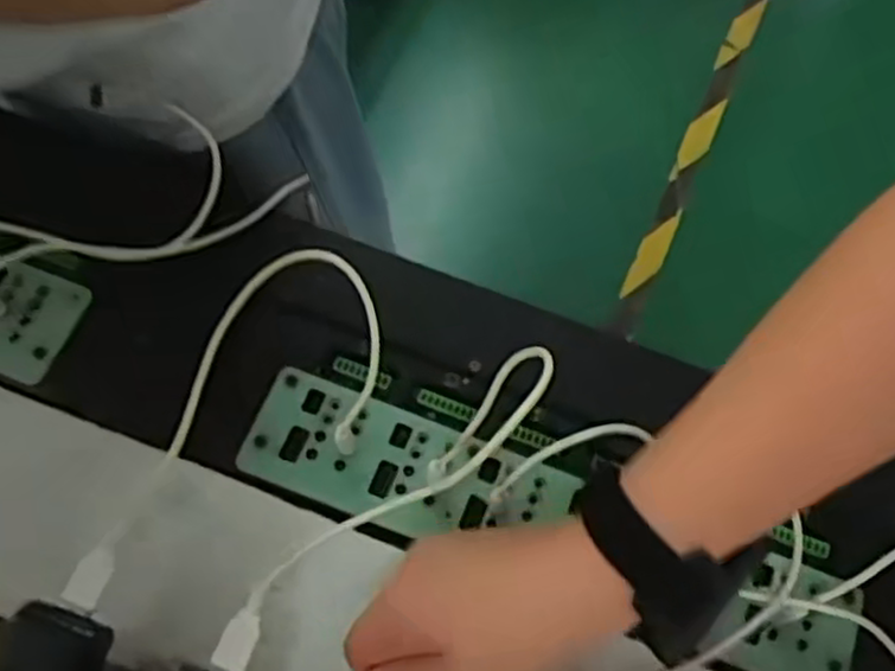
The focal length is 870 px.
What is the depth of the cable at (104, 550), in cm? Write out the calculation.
Opposite edges: (303, 249), (92, 614)
Actual size ≈ 20.3 cm
Size in pixels = √((303 − 92)² + (614 − 249)²) = 422 px
Depth = focal length × actual size ÷ size in pixels = 870 × 20.3 ÷ 422 = 41.9 cm
